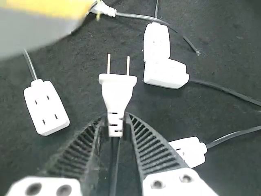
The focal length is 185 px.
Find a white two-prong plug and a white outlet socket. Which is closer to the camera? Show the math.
White two-prong plug: at (117, 85), depth ~ 12.9 cm
White outlet socket: at (45, 108), depth ~ 18.4 cm
Comparison: 12.9 < 18.4
Closer: white two-prong plug
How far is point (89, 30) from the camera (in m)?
0.244
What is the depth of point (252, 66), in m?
0.276
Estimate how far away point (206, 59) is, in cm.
26.4
